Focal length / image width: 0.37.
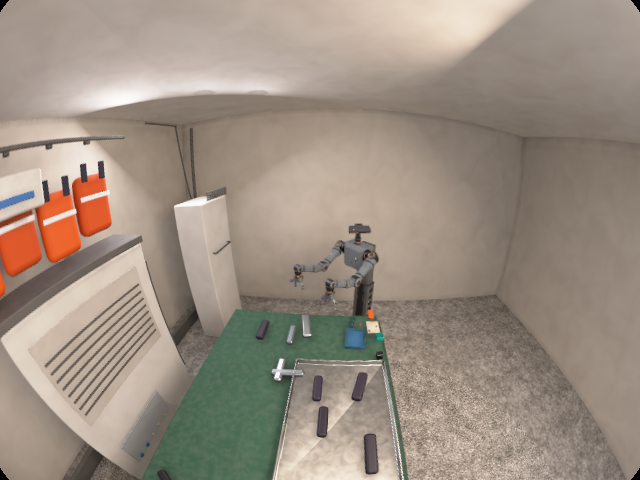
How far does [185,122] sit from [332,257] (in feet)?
9.791

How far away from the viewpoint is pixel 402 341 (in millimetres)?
2861

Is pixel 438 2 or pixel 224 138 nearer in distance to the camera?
pixel 438 2

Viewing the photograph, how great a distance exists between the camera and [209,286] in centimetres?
260.5

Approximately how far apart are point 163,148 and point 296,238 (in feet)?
7.998

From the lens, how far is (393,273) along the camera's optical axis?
3.641 metres

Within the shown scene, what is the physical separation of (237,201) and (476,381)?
160.53 inches

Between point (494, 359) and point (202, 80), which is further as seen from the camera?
point (494, 359)

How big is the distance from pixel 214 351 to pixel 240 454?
3.031ft

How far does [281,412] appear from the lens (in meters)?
1.182

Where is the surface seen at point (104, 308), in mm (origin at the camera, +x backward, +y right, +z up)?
(-1106, -1489, -473)

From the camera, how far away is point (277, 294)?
391.4cm

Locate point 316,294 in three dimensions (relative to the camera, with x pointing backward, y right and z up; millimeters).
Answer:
(-3859, -58, -904)

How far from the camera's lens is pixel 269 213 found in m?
3.449

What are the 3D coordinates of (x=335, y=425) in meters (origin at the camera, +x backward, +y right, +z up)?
(-1.092, 0.091, -1.089)

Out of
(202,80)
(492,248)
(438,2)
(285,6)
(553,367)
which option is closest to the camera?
(438,2)

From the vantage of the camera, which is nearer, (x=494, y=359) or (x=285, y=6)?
(x=285, y=6)

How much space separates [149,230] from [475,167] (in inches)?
187.87

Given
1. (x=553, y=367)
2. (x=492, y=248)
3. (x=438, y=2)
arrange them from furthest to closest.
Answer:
(x=492, y=248) → (x=553, y=367) → (x=438, y=2)

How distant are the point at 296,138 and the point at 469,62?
244.6cm

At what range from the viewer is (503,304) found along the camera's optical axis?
3339 millimetres

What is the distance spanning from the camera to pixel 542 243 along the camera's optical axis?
2473 millimetres

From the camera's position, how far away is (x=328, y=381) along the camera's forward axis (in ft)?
4.681
